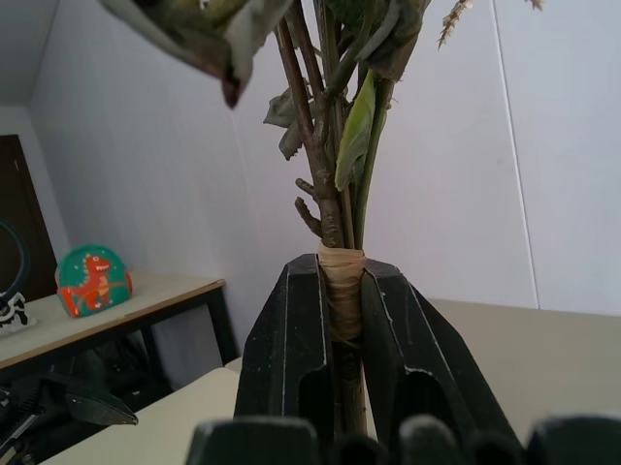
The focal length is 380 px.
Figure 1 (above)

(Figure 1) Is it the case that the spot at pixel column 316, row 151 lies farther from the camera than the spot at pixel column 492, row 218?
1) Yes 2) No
2
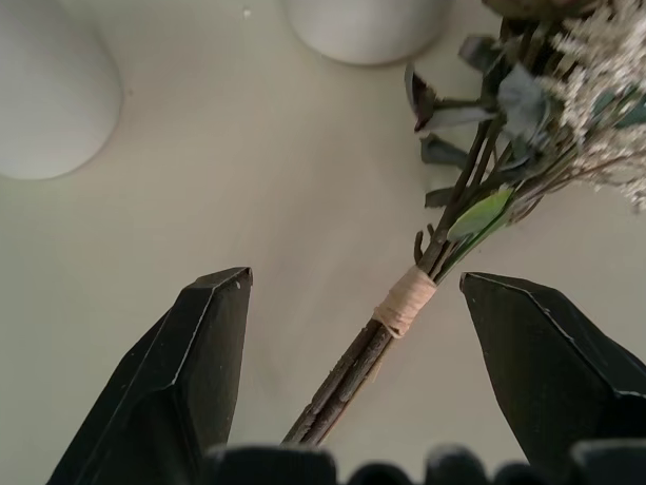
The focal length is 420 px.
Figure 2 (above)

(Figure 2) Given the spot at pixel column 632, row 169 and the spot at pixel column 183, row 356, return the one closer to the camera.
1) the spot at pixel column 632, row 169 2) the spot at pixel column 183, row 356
2
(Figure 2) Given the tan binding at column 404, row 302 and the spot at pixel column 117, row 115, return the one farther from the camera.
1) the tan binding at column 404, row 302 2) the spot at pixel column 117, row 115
2
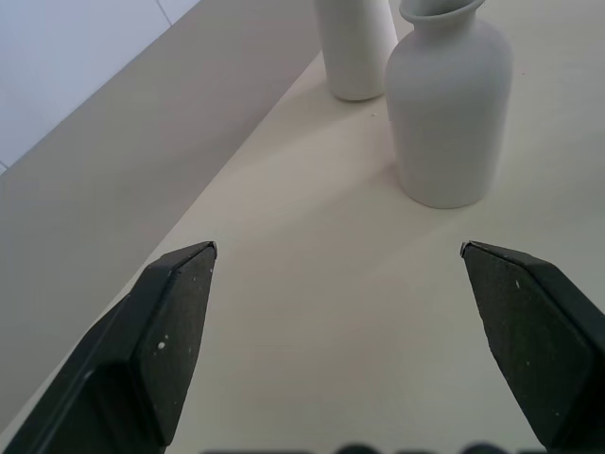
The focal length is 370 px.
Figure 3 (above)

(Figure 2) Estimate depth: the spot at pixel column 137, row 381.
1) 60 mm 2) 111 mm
1
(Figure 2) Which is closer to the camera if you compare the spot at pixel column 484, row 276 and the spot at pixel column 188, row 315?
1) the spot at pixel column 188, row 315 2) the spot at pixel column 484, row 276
1
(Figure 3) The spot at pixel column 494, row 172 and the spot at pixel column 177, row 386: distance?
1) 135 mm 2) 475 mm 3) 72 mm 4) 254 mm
4
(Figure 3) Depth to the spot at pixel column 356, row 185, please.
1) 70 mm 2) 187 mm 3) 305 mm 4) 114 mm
3
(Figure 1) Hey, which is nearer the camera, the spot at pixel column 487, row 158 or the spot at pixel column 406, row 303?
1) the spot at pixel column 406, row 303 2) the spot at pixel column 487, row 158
1
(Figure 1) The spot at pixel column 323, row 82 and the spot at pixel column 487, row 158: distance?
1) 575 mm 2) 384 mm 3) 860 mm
1
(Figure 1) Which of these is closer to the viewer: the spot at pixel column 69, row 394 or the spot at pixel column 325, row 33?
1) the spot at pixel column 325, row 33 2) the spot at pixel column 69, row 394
1
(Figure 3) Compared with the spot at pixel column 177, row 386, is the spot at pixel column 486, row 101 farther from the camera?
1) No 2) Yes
2
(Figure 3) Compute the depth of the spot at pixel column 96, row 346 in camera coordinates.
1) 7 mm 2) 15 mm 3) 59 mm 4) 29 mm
3
